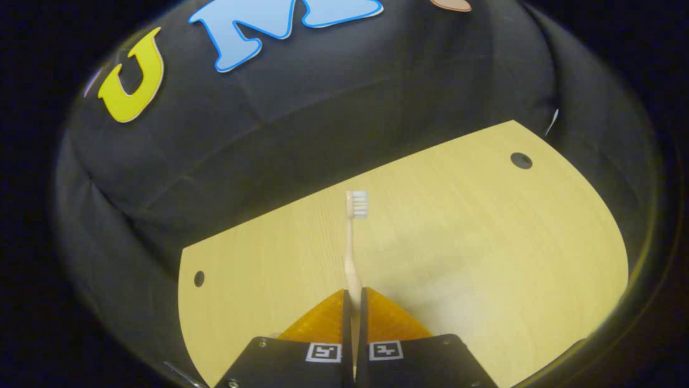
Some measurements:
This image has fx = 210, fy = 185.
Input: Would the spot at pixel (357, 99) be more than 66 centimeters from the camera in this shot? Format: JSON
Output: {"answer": false}
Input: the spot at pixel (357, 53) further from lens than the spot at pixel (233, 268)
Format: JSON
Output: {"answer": false}
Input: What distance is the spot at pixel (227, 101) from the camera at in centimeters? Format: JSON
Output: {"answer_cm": 34.3}
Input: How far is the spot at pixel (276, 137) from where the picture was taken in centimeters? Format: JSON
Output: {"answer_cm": 43.1}
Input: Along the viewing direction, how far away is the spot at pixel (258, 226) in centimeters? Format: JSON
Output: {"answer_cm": 45.5}
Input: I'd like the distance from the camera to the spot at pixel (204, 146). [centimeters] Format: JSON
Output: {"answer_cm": 40.4}
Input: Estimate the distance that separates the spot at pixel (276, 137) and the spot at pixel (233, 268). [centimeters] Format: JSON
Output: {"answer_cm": 36.1}
